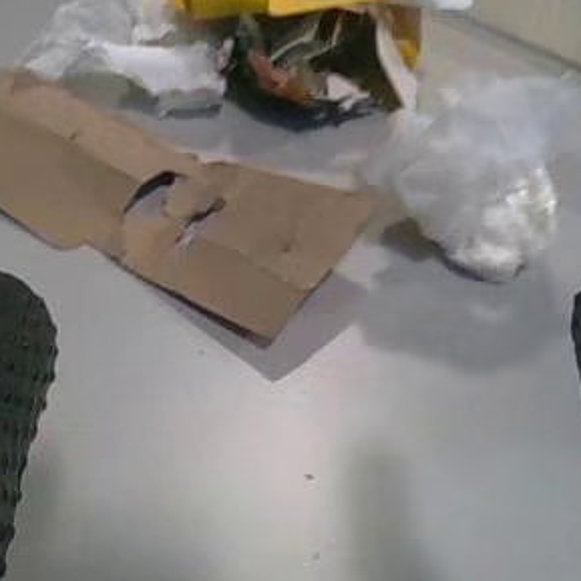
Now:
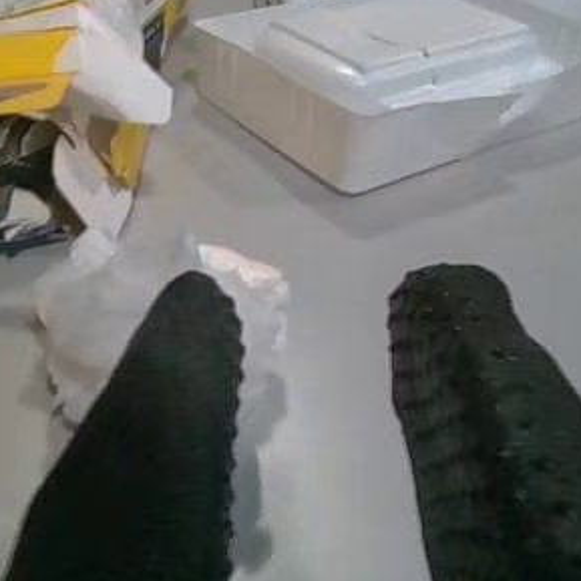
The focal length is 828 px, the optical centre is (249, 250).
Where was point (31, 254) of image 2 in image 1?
[352, 124]
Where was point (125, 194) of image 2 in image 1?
[412, 74]
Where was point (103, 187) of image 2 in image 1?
[402, 68]
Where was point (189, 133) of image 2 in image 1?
[434, 29]
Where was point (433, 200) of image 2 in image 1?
out of view
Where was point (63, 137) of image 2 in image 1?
[379, 25]
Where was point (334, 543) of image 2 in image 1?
out of view
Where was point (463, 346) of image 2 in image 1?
on the gripper
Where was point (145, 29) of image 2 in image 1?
out of view
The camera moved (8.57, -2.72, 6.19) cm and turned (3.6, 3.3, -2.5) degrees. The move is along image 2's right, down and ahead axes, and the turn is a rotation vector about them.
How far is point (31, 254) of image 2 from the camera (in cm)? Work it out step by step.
Match in image 1: (352, 124)
Lens distortion: small
Without the rotation = (352, 124) rotated by (-3.6, -3.3, 2.5) degrees = (307, 181)
Disparity in x = 307 - 31 = 276 px
Pixels from centre = 307 - 249 = 58 px
Depth = (focal length × move right - pixels from centre × move ahead) / disparity = (828 × 8.57 - 58 × 6.19) / 276 = (7095.96 - 359.02) / 276 = 6736.94 / 276 = 24.4 cm
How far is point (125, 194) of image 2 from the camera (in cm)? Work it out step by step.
Match in image 1: (412, 74)
Lens distortion: small
Without the rotation = (412, 74) rotated by (-3.6, -3.3, 2.5) degrees = (368, 135)
Disparity in x = 368 - 125 = 243 px
Pixels from centre = 368 - 249 = 119 px
Depth = (focal length × move right - pixels from centre × move ahead) / disparity = (828 × 8.57 - 119 × 6.19) / 243 = (7095.96 - 736.61) / 243 = 6359.35 / 243 = 26.2 cm
